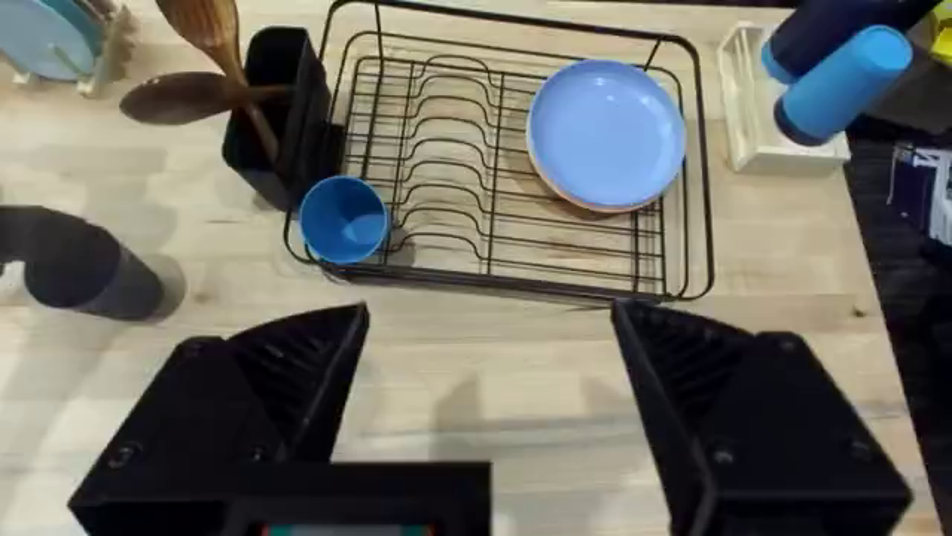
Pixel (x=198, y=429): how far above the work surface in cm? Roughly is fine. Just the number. 45
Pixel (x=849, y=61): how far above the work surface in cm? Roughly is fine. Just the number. 16
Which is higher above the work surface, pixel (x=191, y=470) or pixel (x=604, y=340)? pixel (x=191, y=470)
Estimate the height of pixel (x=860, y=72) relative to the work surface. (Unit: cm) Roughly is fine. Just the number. 16
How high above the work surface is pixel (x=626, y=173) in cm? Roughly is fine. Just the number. 4
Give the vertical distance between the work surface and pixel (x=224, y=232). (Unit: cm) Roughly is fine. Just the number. 0
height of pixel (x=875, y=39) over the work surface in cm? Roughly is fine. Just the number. 17
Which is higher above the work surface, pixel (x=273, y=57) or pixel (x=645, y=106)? pixel (x=273, y=57)
